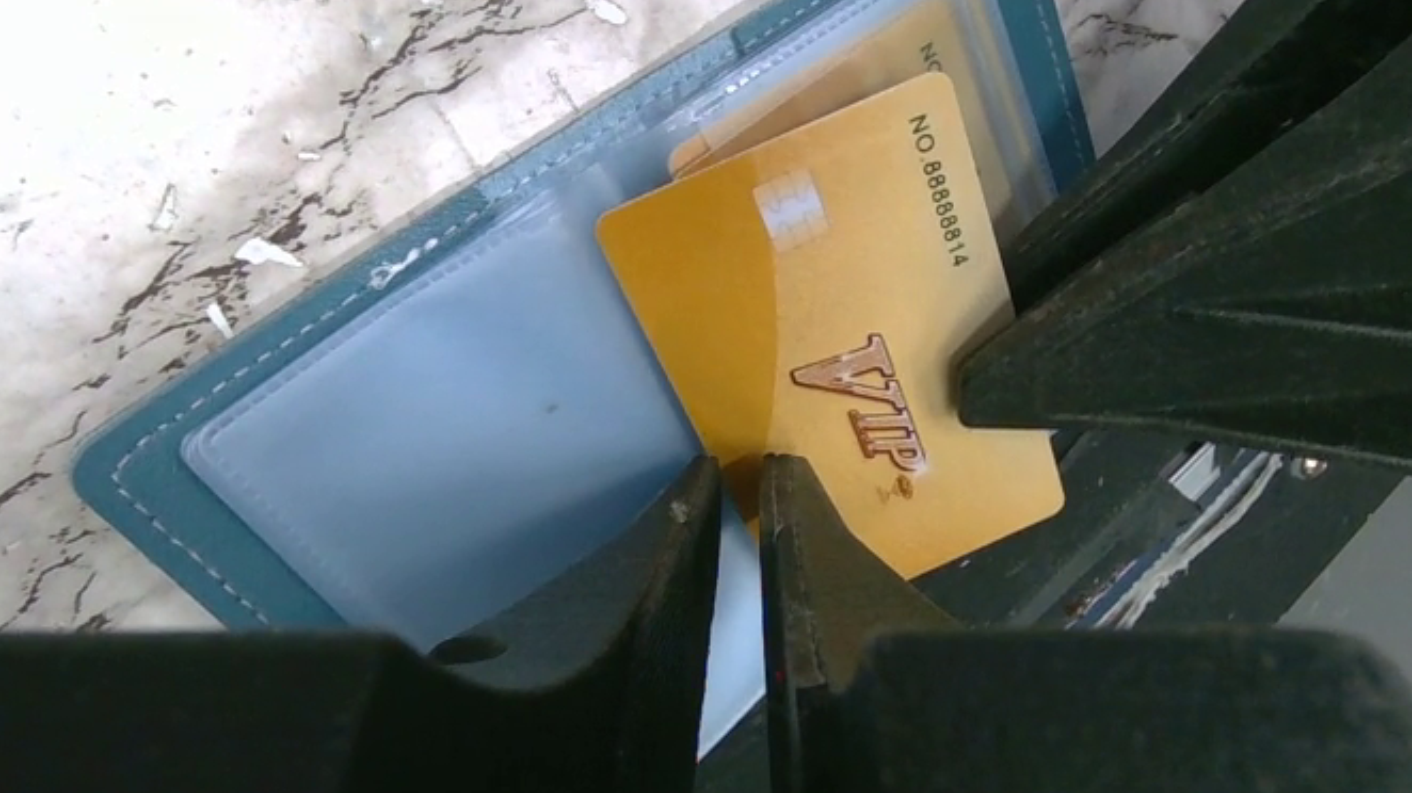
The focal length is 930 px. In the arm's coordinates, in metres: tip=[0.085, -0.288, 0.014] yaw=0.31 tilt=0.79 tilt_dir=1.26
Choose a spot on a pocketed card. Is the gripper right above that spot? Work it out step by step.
Pocketed card: pixel (805, 263)
Spot straight below the gripper: (719, 460)
Error right in the image ≈ 0.007 m
Error up in the image ≈ 0.035 m
Image right, in the arm's axes = (cos(yaw), sin(yaw)) = (cos(0.31), sin(0.31)) = (0.952, 0.305)
Image up, in the arm's axes = (-sin(yaw), cos(yaw)) = (-0.305, 0.952)
Move = error right * image right + error up * image up = 0.007 * (0.952, 0.305) + 0.035 * (-0.305, 0.952) = (-0.004, 0.035) m
Goal = tip + move = (0.085, -0.288) + (-0.004, 0.035) = (0.081, -0.253) m
Distance to move = sqrt((-0.004)^2 + 0.035^2) = 0.035 m
Lined up (within 0.02 m)? 0.035 >= 0.02, so no
